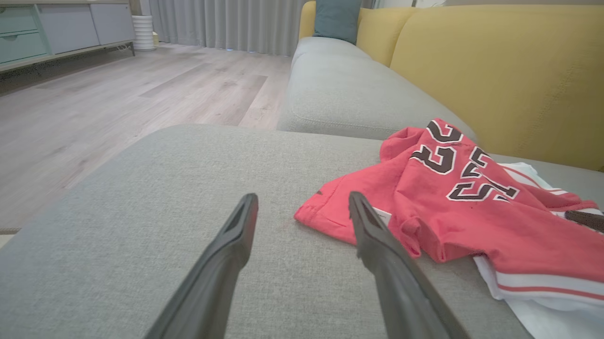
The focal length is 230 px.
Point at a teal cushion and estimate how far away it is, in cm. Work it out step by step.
Position in the image: (336, 19)
Opposite edges: (315, 16), (357, 22)
Span in the image = √((357 - 315)² + (22 - 16)²) = 42 px
Actual span ≈ 43.0 cm
Depth = focal length · actual span / span in the image = 230 · 43.0 / 42 = 235.5 cm
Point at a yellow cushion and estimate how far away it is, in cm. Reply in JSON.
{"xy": [504, 60], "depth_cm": 60.9}
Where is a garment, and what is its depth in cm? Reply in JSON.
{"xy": [466, 212], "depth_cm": 22.6}
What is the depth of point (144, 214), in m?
0.23
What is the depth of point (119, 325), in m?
0.15
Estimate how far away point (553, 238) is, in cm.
18.4
